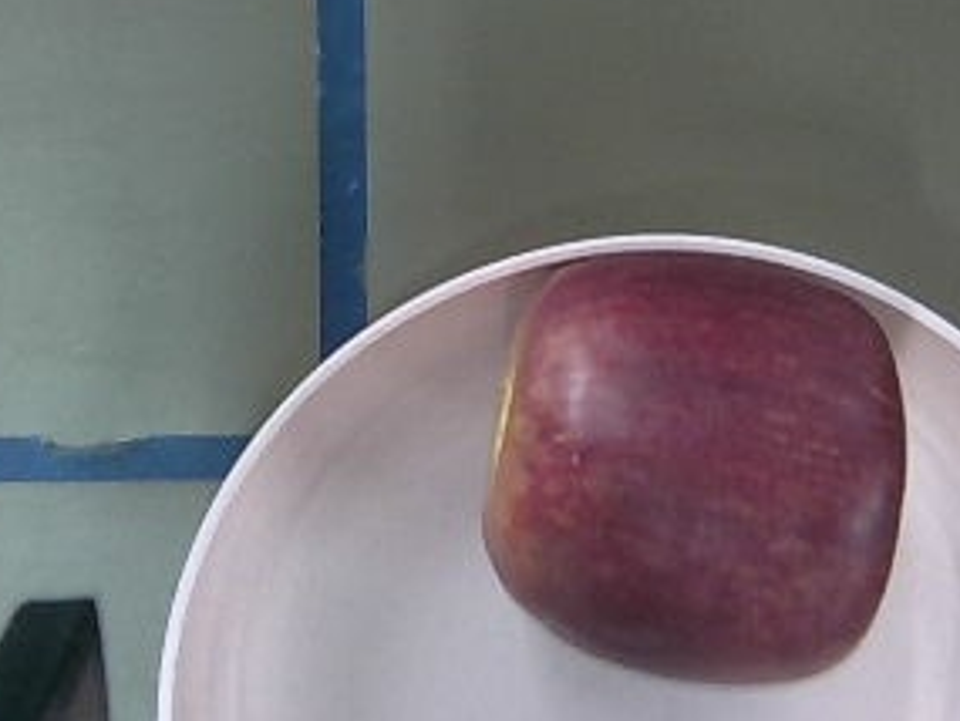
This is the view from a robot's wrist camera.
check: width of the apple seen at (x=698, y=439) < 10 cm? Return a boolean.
True
